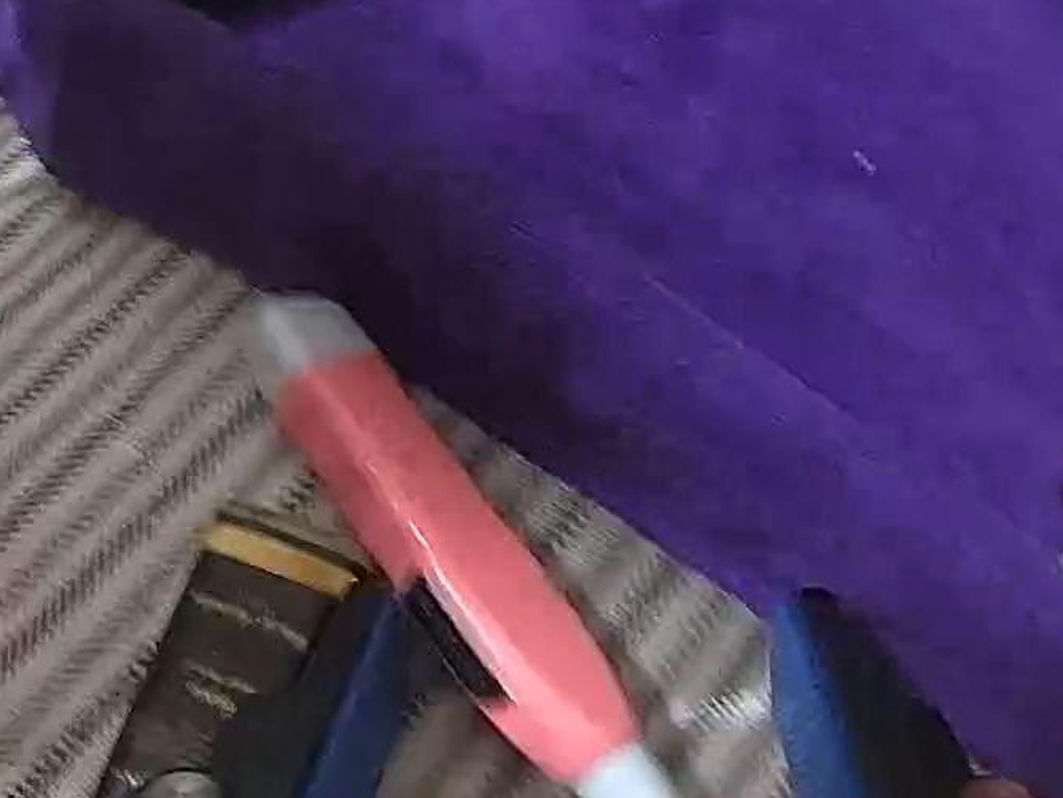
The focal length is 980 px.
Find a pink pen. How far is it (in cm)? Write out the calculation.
Pixel: (387, 469)
Opposite edges: (429, 595), (513, 532)
Span in the image = √((513 - 429)² + (595 - 532)²) = 105 px
Real span ≈ 1.3 cm
Distance from the camera = focal length · real span / span in the image = 980 · 1.3 / 105 = 12.1 cm
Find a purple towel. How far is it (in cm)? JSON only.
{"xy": [758, 223], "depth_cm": 17.1}
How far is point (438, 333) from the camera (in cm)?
13.3
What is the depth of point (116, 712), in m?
0.114
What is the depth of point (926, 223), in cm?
17.8
